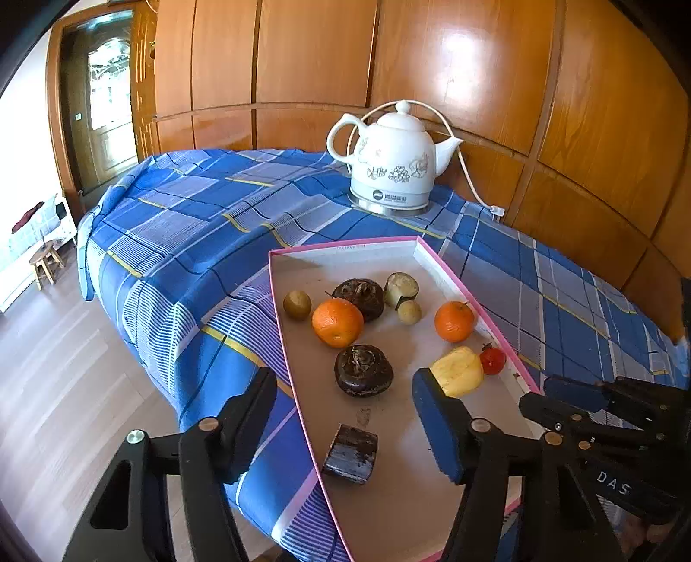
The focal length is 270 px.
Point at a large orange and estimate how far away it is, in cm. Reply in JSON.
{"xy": [337, 319], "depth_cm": 20.9}
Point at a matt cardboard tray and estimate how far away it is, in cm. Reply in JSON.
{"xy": [397, 518], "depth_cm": 13.2}
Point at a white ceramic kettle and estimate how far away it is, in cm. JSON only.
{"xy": [397, 162], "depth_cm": 36.9}
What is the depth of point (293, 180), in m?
0.47
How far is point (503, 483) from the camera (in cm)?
4.6
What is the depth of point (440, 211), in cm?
47.6
